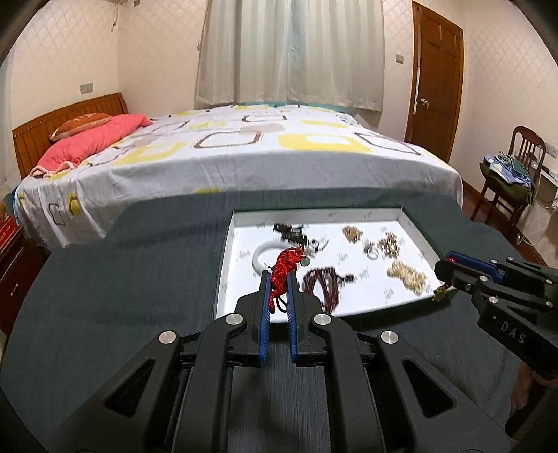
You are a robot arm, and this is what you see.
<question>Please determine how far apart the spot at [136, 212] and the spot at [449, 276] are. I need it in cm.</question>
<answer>58.9</answer>
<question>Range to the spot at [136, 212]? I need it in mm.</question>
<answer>448</answer>
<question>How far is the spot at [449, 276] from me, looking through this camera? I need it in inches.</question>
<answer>5.0</answer>
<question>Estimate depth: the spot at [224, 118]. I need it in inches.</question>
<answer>42.8</answer>
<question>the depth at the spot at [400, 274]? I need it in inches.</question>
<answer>10.8</answer>
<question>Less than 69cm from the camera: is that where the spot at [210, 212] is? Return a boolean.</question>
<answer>True</answer>
